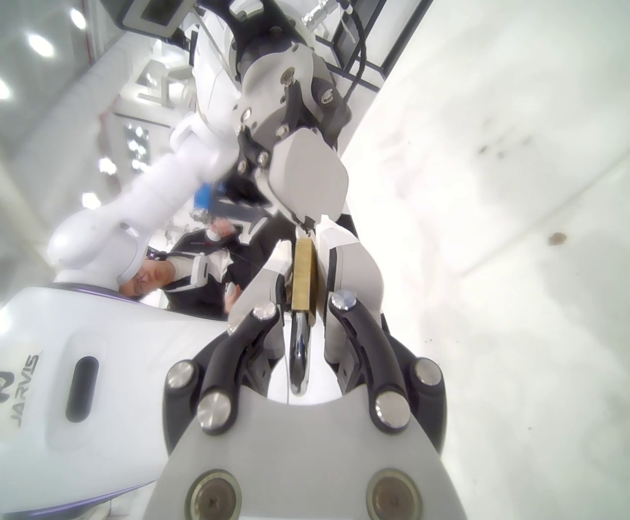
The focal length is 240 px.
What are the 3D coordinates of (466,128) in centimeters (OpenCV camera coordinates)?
(19.6, -15.6, 28.8)

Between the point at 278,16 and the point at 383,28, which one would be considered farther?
the point at 383,28

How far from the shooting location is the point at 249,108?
6.51 inches

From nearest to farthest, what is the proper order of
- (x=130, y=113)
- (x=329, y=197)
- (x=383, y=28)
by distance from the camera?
(x=329, y=197), (x=383, y=28), (x=130, y=113)

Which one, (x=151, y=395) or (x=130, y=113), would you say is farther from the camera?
(x=130, y=113)

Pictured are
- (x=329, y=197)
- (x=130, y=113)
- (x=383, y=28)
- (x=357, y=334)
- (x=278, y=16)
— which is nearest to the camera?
(x=357, y=334)

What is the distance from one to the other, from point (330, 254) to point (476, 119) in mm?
310

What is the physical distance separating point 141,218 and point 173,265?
0.834 metres

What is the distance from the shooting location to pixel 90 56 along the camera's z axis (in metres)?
3.297

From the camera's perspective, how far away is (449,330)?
288mm

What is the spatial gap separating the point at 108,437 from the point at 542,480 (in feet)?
1.436

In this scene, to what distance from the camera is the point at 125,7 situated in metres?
0.090

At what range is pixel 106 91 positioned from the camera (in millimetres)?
3561

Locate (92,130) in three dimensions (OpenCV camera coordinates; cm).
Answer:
(-336.4, -187.3, 341.2)

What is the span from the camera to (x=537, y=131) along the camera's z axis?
217mm

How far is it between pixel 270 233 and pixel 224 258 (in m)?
0.288

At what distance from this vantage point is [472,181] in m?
0.277

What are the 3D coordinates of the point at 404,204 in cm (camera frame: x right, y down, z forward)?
(14.9, -7.6, 37.7)

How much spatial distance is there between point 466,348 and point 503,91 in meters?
0.294

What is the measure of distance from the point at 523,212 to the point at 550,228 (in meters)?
0.029

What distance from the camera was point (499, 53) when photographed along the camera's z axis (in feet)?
0.829

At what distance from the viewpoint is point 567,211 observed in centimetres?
19.5
